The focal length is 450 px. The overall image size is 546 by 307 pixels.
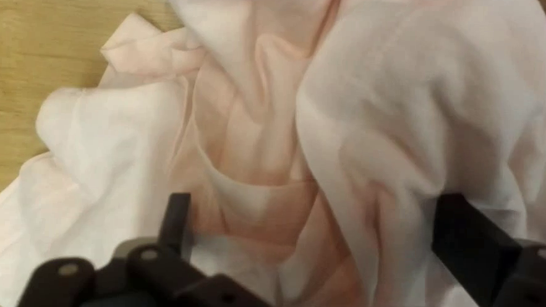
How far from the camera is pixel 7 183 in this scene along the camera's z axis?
0.770ft

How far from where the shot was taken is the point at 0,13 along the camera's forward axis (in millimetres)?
213

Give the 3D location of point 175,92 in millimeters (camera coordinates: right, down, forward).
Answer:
(-42, -26, 191)

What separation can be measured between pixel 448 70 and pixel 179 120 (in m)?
0.104

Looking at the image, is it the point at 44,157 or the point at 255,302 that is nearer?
the point at 255,302

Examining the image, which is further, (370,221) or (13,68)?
(13,68)

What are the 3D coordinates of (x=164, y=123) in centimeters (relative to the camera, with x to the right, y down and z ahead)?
(-4.6, -1.3, 18.9)

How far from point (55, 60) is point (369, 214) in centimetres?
16.8

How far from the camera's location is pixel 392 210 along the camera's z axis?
156 mm

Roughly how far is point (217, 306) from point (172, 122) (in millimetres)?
114

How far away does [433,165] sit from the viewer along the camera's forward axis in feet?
0.505

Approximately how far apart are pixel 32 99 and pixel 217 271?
14.0 cm

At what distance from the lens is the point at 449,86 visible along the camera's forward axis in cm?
14.6

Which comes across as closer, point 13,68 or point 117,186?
point 117,186

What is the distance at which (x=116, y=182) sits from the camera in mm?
196

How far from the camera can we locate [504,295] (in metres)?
0.098

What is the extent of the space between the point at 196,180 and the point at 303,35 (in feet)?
0.236

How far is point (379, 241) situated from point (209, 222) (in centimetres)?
6.3

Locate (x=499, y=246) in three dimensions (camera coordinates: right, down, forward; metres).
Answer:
(0.061, 0.026, 0.131)

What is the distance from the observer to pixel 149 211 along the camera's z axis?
188 mm

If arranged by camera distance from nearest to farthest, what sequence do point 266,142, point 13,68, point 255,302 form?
point 255,302 → point 266,142 → point 13,68

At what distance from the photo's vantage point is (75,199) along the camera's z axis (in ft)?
0.713

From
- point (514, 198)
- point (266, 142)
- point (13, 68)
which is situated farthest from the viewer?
point (13, 68)
